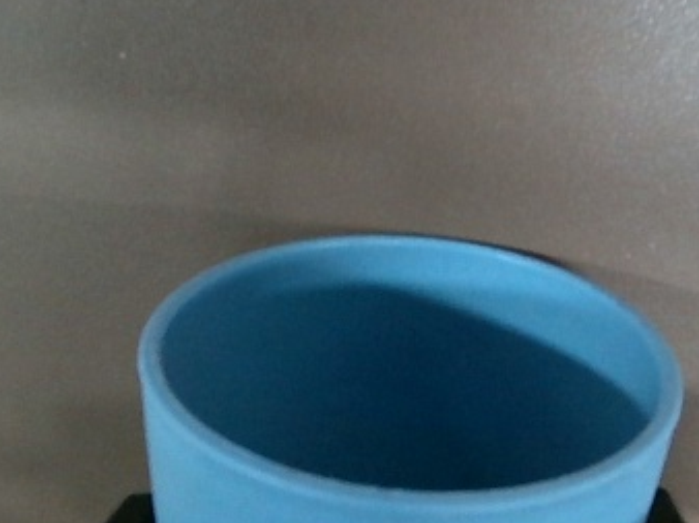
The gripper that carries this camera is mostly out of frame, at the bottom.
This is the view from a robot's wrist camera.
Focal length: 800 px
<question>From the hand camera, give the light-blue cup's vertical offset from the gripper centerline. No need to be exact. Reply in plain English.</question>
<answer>Shift 17 mm up to line up.</answer>
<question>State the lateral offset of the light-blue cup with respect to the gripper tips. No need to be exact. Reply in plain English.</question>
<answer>Roughly 2 mm right for the light-blue cup.</answer>
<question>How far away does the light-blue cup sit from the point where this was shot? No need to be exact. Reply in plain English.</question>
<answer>Estimated at 159 mm.</answer>
